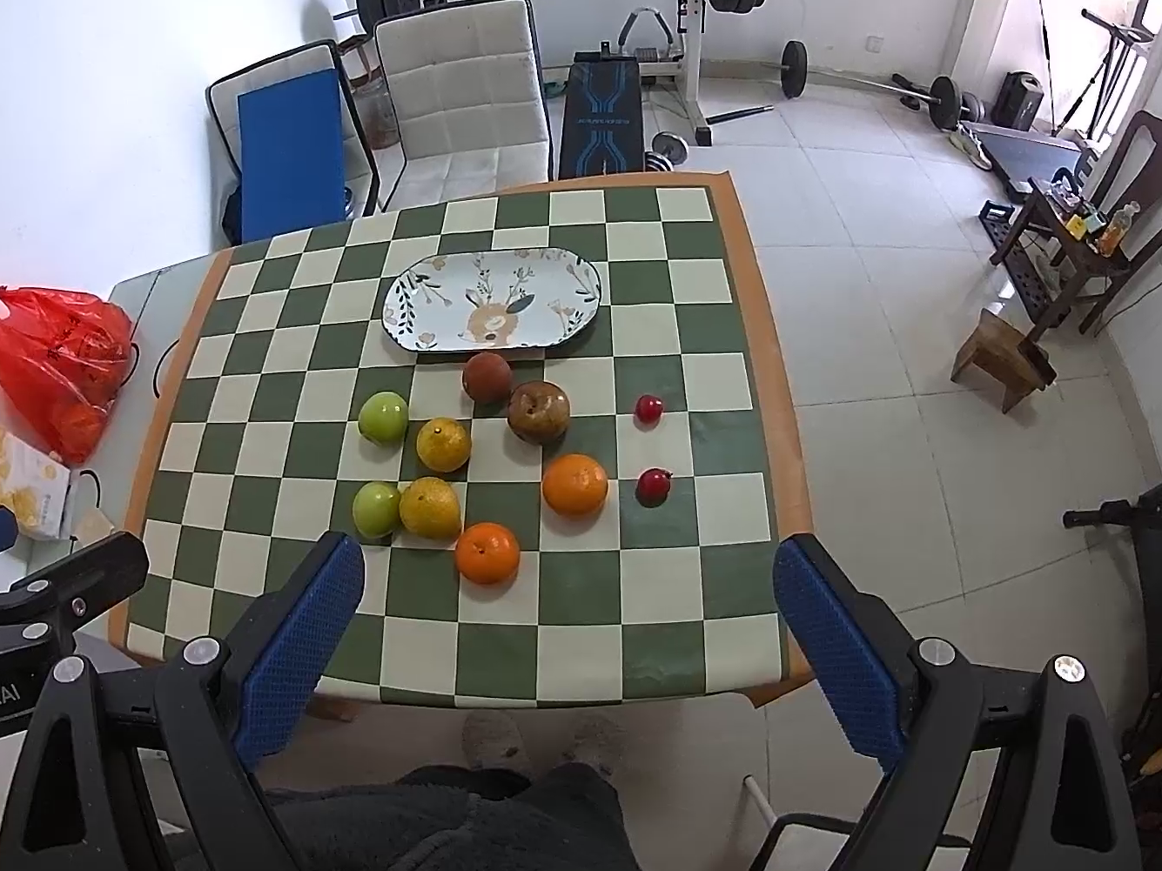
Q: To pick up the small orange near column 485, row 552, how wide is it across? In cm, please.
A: About 6.3 centimetres
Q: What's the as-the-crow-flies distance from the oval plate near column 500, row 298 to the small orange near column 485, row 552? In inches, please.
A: About 13.1 inches
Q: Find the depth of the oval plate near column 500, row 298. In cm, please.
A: About 67.8 centimetres
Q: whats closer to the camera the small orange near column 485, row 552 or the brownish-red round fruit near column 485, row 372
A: The small orange
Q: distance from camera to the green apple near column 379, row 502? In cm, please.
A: About 51.7 centimetres
